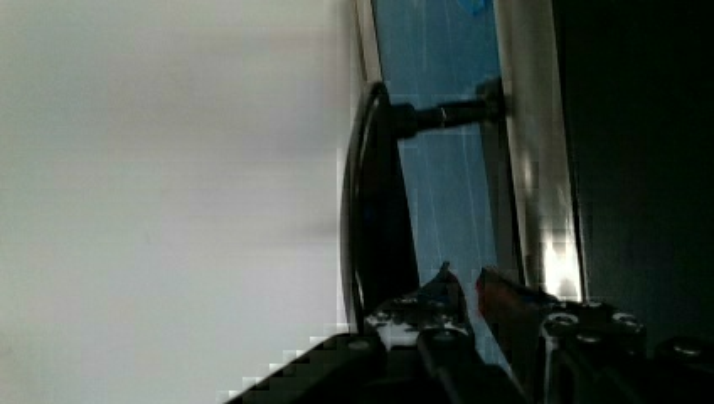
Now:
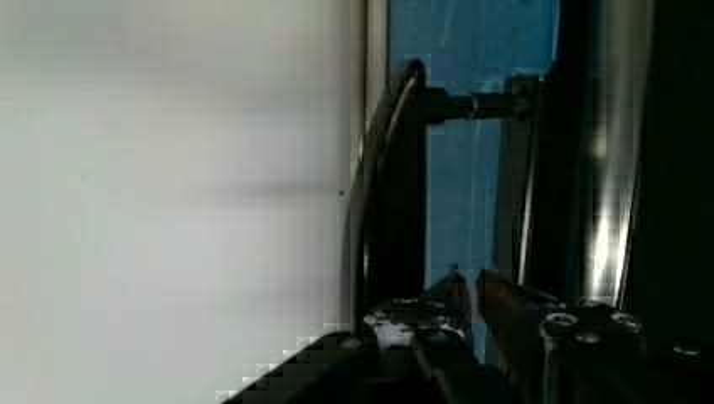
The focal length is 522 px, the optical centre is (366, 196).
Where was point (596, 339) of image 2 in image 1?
on the gripper
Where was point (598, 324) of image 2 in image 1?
on the gripper
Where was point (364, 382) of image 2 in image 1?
on the gripper
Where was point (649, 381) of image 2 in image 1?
on the gripper
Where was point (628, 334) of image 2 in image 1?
on the gripper
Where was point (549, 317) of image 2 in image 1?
on the gripper
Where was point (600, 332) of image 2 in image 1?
on the gripper
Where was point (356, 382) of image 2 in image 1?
on the gripper
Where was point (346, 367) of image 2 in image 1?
on the gripper
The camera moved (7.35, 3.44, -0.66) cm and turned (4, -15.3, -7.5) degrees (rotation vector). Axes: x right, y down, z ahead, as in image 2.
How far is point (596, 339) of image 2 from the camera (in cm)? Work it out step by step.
Same point in image 1: it moves with the camera, so can't triangulate
Depth ≈ 11.4 cm
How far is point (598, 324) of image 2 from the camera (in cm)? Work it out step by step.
Same point in image 1: it moves with the camera, so can't triangulate
Depth ≈ 12.3 cm
